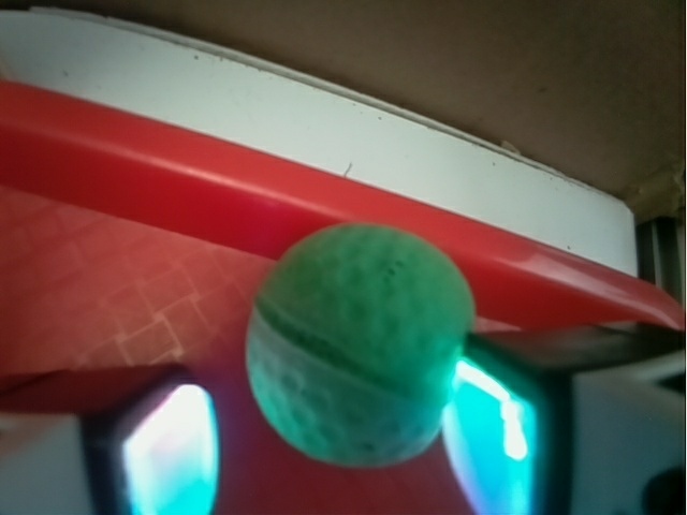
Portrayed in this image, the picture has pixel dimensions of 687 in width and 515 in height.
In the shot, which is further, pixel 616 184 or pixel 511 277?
pixel 616 184

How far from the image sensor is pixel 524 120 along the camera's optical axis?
0.109m

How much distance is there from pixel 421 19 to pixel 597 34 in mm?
45

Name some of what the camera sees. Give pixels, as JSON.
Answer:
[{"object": "ball", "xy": [360, 343]}]

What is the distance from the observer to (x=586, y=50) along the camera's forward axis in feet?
0.277

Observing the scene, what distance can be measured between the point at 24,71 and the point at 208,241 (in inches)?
2.77

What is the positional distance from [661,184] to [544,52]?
77 mm

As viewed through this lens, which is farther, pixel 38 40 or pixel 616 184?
pixel 616 184

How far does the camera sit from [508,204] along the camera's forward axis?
0.116m

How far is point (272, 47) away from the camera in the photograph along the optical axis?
101mm

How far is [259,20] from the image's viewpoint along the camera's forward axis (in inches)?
3.70

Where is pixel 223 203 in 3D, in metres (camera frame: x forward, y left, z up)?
(0.078, 0.023, 0.013)

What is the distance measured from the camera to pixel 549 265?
87mm

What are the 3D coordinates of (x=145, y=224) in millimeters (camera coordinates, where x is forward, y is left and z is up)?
(86, 44, 9)

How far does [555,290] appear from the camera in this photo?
0.087 metres

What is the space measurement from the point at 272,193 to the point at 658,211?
0.152 meters

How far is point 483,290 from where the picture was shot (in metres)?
0.089
